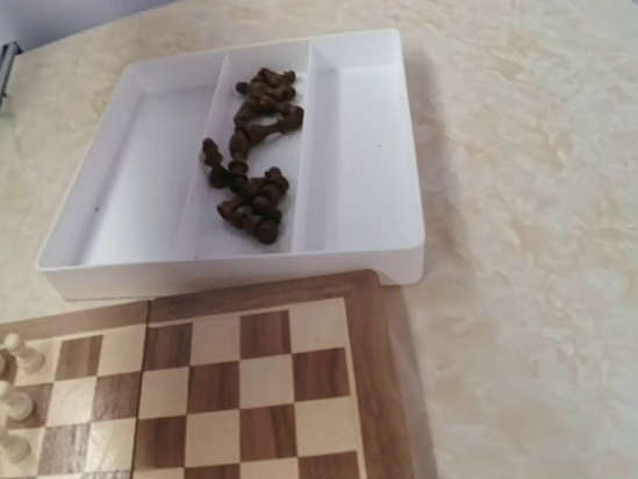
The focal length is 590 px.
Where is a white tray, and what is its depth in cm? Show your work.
Pixel: (138, 229)
Edges: (77, 172), (413, 155)
Apparent size = sqrt((413 - 77)^2 + (172 - 155)^2) = 336 px
Physical size ≈ 26.6 cm
Distance = focal length * physical size / apparent size = 590 * 26.6 / 336 = 46.7 cm
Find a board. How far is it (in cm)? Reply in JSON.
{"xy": [212, 423], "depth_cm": 31.2}
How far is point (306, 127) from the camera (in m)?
0.463
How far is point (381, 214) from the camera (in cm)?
41.2
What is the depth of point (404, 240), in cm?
39.4
